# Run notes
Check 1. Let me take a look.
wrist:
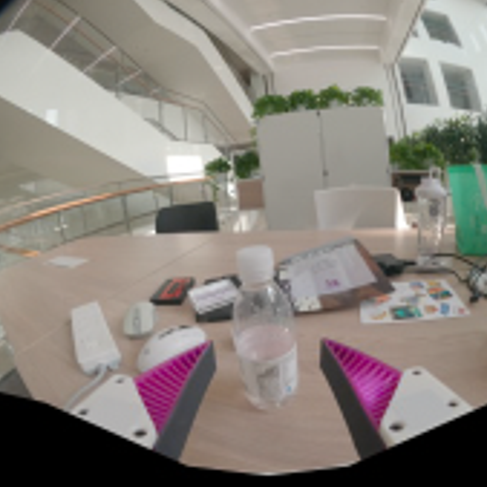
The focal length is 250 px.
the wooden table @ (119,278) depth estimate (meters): 0.70
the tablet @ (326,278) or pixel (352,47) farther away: pixel (352,47)
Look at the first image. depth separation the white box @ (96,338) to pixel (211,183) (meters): 2.95
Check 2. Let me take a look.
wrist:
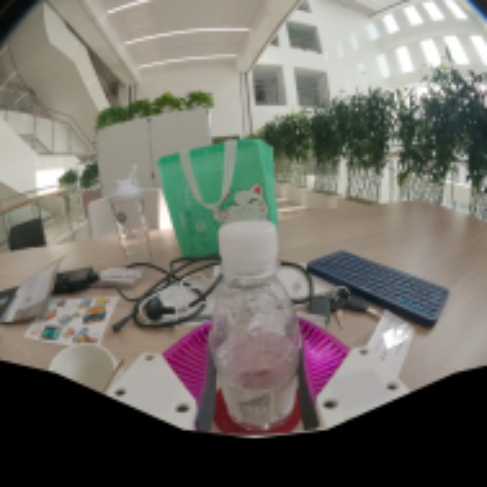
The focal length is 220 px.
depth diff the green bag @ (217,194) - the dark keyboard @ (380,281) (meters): 0.14
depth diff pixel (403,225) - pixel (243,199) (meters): 0.17
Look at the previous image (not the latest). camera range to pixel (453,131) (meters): 2.67
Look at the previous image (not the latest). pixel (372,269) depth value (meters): 0.45
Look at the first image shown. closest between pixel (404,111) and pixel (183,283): pixel (183,283)
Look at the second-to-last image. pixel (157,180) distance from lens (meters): 3.71
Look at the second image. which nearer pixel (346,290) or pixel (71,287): pixel (346,290)
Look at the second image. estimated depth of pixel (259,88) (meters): 6.27
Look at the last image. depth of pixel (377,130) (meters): 2.05
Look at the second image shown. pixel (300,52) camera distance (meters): 5.10
